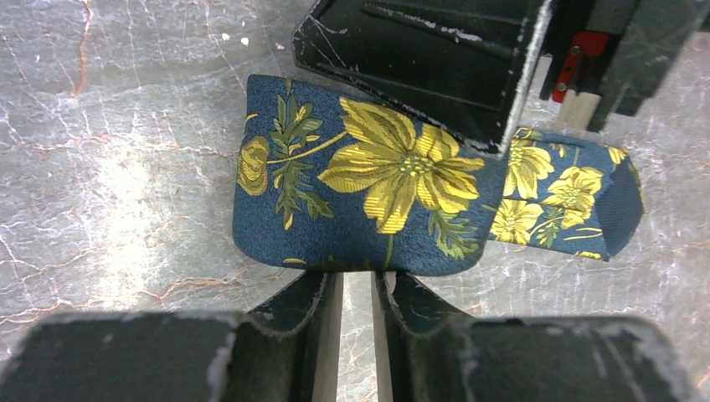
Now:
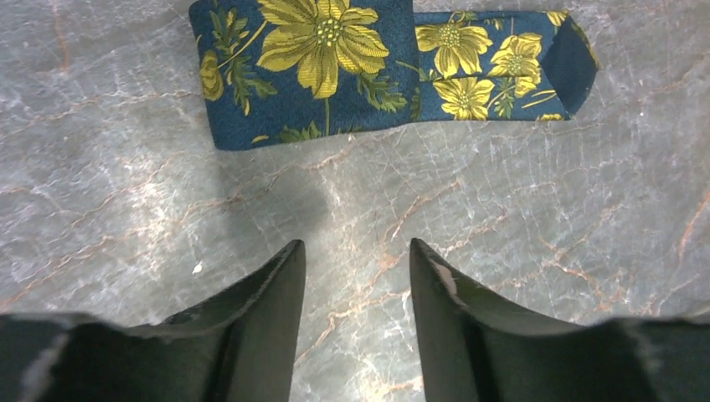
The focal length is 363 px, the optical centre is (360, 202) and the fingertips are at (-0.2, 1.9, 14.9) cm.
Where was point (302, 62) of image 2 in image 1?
[374, 187]
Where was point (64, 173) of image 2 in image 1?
[33, 216]
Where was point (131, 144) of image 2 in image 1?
[128, 196]
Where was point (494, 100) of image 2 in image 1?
[539, 226]
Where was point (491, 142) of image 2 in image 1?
[524, 268]
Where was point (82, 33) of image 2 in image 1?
[110, 60]
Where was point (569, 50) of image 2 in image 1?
[622, 191]
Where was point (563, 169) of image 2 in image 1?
[587, 308]
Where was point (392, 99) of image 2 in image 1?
[463, 244]
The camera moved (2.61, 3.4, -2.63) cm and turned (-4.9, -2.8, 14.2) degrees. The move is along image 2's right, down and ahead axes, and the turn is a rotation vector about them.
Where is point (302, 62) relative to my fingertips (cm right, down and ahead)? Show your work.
Same point in image 1: (374, 187)
Lens distortion: small
Without the rotation = (374, 187) rotated by (4.9, 2.8, -14.2) degrees = (384, 151)
Parallax in y = 151 - 62 = 89 px
Pixels from centre = 151 - 202 = -51 px
Depth = (focal length * move down - pixels from centre * move ahead) / parallax = (363 * 3.4 - (-51) * (-2.63)) / 89 = (1234.2 - 134.13) / 89 = 1100.07 / 89 = 12.4 cm
Right of the camera = (x - centre x) * depth / focal length = (302 - 360) * 12.4 / 363 = -2.0 cm
Down from the camera = (y - centre y) * depth / focal length = (62 - 202) * 12.4 / 363 = -4.8 cm
Offset = (right, down, depth) - fingertips = (-2.0, -4.8, 12.4) - (-0.2, 1.9, 14.9) = (-1.8, -6.7, -2.5) cm
If I closed now, would that point be between the fingertips? no
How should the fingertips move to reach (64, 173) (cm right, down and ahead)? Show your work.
Same point in image 1: (33, 216)
Lens distortion: small
Without the rotation = (33, 216) rotated by (4.9, 2.8, -14.2) degrees = (75, 259)
Parallax in y = 259 - 173 = 86 px
Pixels from centre = 259 - 202 = 57 px
Depth = (focal length * move down - pixels from centre * move ahead) / parallax = (363 * 3.4 - 57 * (-2.63)) / 86 = (1234.2 - (-149.91)) / 86 = 1384.11 / 86 = 16.1 cm
Right of the camera ≈ -13.4 cm
Down from the camera ≈ -1.3 cm
Offset = (right, down, depth) - fingertips = (-13.4, -1.3, 16.1) - (-0.2, 1.9, 14.9) = (-13.2, -3.2, 1.2) cm
If I closed now, would that point be between the fingertips? no
